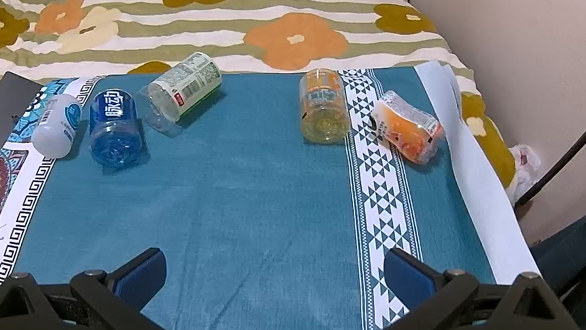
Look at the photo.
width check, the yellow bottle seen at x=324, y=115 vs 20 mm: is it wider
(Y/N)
Y
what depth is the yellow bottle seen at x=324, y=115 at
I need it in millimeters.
387 mm
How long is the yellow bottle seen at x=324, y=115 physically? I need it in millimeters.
96 mm
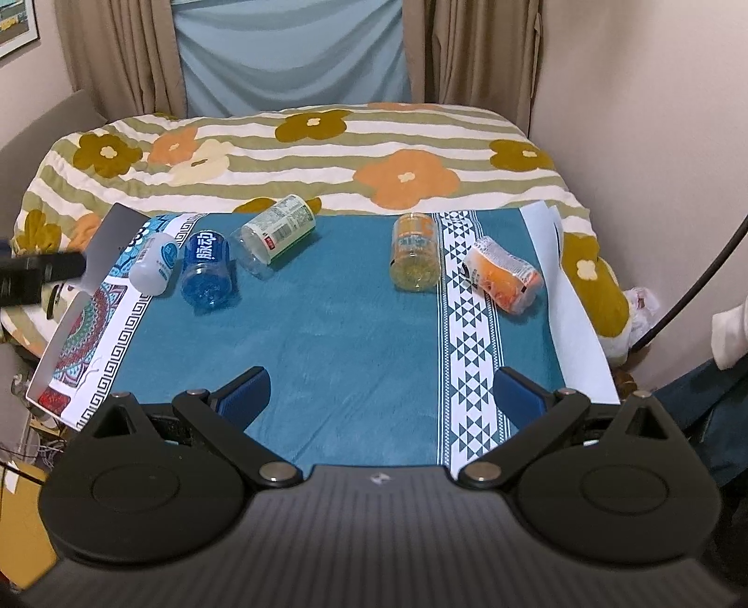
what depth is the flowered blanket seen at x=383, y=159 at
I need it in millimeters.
973 mm
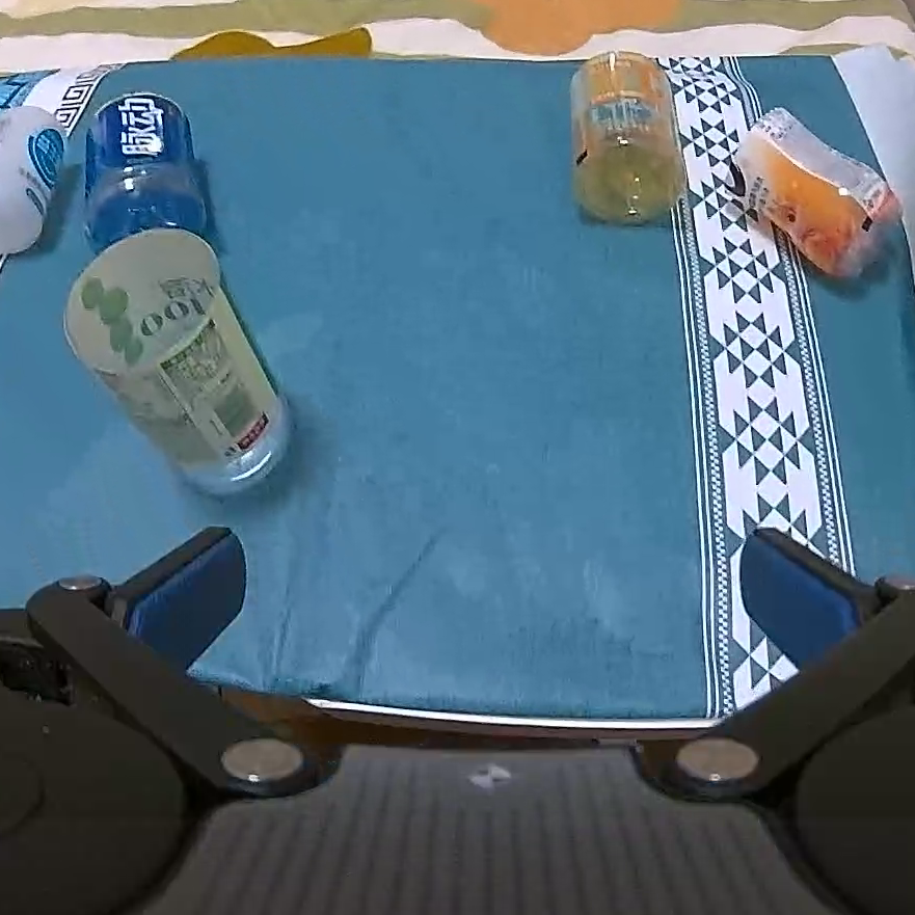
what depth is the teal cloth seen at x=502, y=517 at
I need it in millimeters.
326 mm
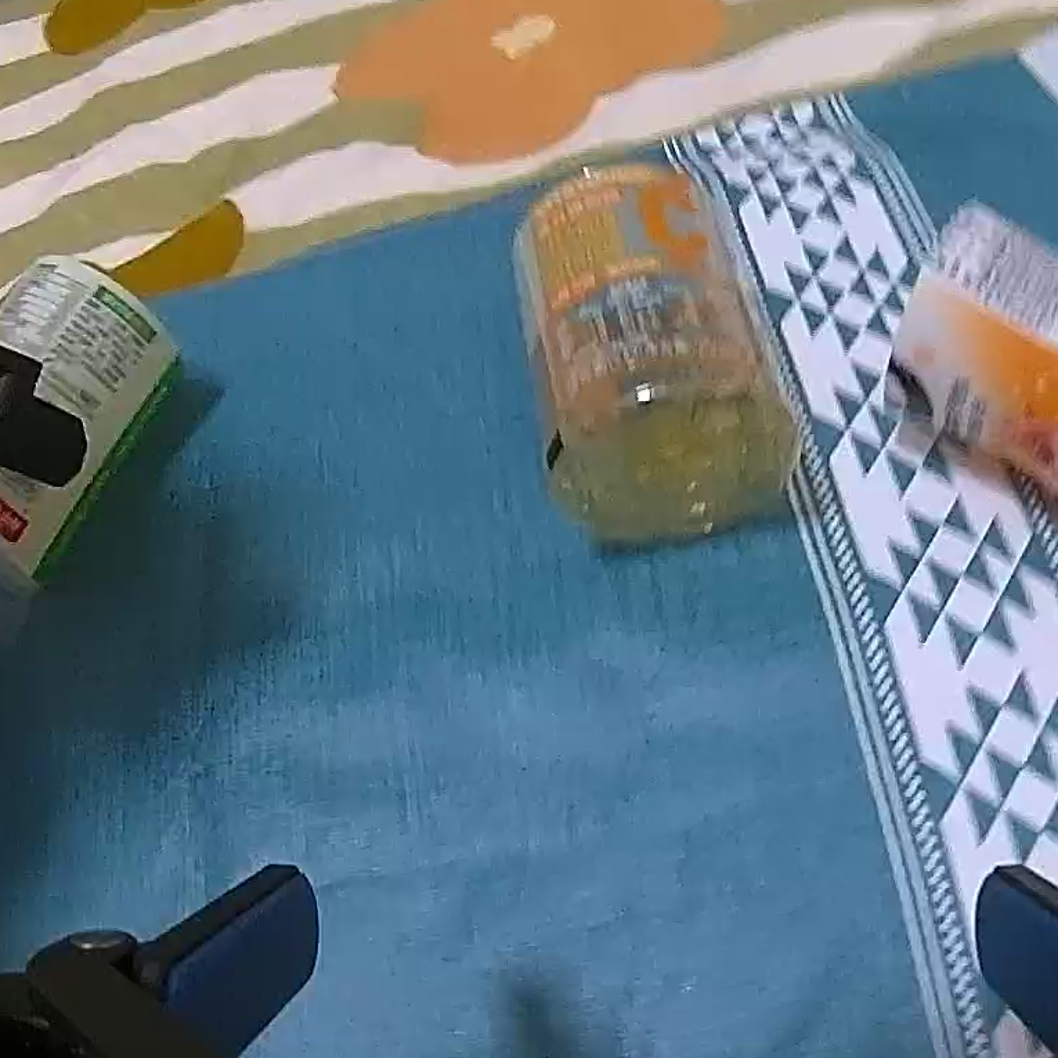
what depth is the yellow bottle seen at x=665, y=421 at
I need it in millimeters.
223 mm
